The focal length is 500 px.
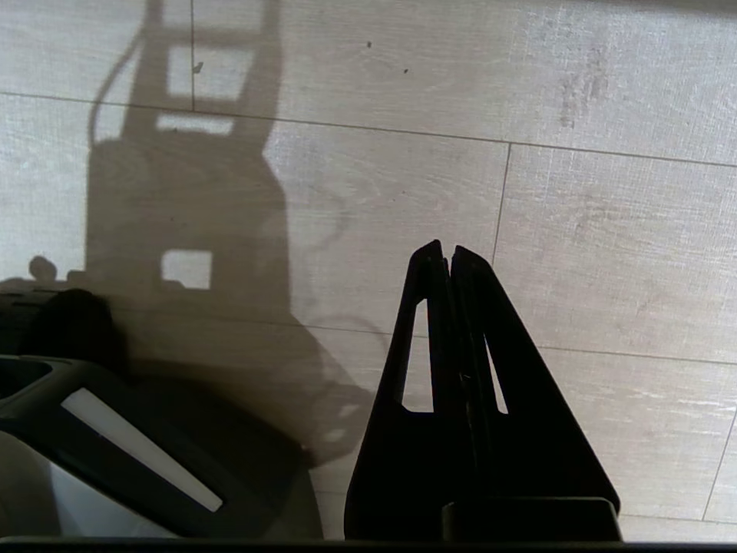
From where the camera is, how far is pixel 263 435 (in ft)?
1.751

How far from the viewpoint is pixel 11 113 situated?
0.471 metres

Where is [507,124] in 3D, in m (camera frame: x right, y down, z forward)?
(0.125, -0.137, 0.434)

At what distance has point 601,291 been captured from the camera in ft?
1.536

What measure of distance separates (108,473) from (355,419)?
28.7cm

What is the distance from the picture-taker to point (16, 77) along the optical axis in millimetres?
461

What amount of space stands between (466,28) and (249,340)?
0.360 metres

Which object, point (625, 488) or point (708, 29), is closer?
point (708, 29)

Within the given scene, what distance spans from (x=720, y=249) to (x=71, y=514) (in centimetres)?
55.0

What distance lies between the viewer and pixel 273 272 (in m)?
0.495

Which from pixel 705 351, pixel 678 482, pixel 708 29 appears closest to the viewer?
pixel 708 29

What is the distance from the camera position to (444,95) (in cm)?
43.4

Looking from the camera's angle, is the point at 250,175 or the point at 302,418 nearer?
the point at 250,175

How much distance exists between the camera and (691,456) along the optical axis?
51.6 cm

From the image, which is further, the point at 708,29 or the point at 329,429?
the point at 329,429

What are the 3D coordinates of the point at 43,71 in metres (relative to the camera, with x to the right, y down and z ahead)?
(-0.287, -0.181, 0.458)

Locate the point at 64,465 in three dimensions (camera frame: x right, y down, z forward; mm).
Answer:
(-159, 99, 270)

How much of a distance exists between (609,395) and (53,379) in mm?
486

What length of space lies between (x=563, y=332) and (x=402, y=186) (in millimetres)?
217

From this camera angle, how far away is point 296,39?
43.3cm

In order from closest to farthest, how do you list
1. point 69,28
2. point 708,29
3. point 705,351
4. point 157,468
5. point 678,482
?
1. point 157,468
2. point 708,29
3. point 69,28
4. point 705,351
5. point 678,482

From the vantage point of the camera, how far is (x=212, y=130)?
461 mm

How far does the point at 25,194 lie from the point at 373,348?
1.190 ft
